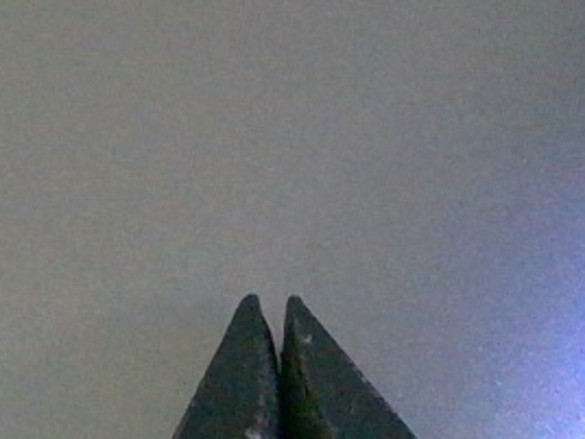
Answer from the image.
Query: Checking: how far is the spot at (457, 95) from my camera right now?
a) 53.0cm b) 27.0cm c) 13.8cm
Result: c
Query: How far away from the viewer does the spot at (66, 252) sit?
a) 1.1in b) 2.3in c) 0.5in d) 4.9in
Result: d
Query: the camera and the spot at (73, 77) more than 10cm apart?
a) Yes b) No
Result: a
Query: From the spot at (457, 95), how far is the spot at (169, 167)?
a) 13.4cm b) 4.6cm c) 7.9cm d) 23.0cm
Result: b
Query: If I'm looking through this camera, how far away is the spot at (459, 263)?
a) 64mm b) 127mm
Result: b
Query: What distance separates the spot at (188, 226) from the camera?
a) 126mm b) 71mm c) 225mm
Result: a
